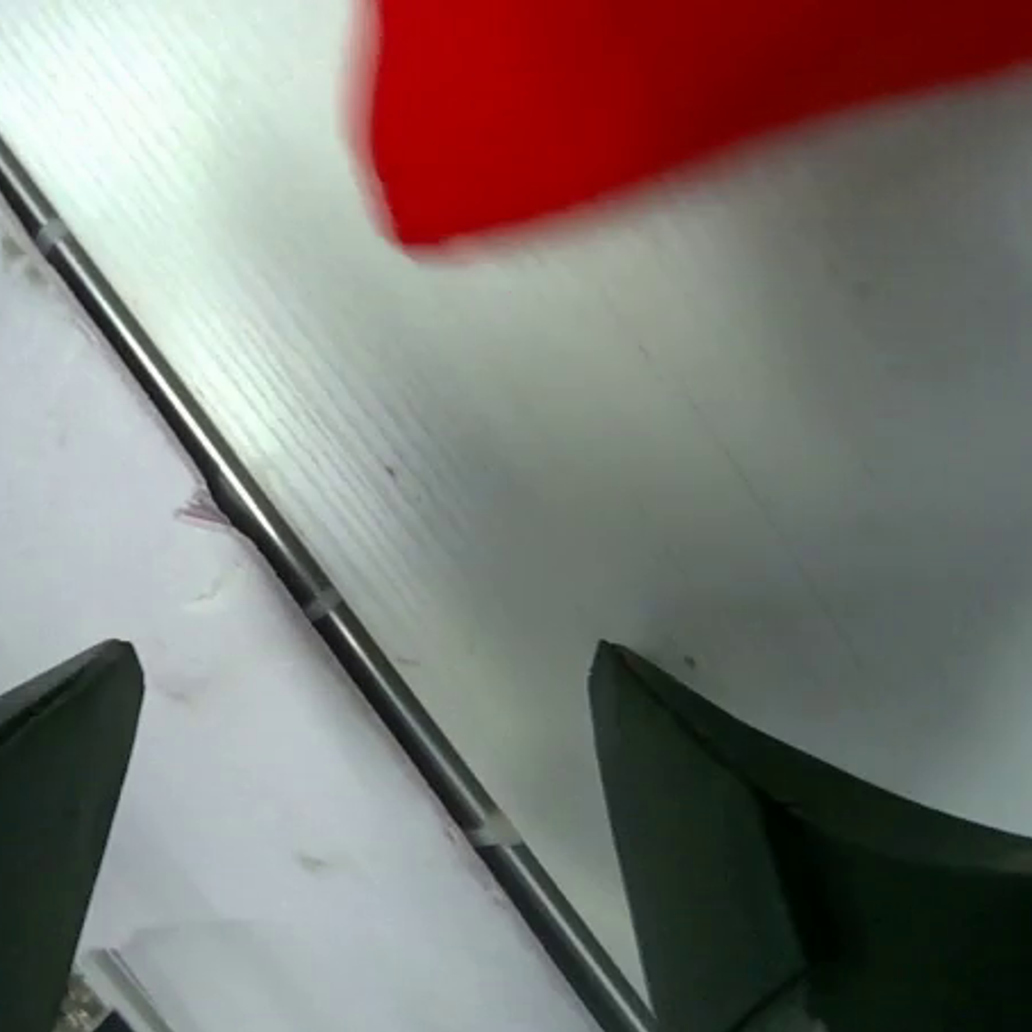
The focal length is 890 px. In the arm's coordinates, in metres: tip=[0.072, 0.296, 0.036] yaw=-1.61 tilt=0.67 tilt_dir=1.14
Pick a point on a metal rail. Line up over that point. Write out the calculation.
Metal rail: pixel (289, 569)
Where the gripper would land: (450, 581)
Offset right in the image ≈ -0.040 m
Offset up in the image ≈ -0.015 m
Image right, in the arm's axes = (cos(yaw), sin(yaw)) = (cos(-1.61), sin(-1.61)) = (-0.039, -0.999)
Image up, in the arm's axes = (-sin(yaw), cos(yaw)) = (0.999, -0.039)
Move = offset right * image right + offset up * image up = -0.040 * (-0.039, -0.999) + (-0.015) * (0.999, -0.039) = (-0.013, 0.041) m
New position = tip + move = (0.072, 0.296) + (-0.013, 0.041) = (0.059, 0.337) m
Length of the move = sqrt((-0.013)^2 + 0.041^2) = 0.043 m
Lined up before moving (within 0.02 m)? 0.043 >= 0.02, so no
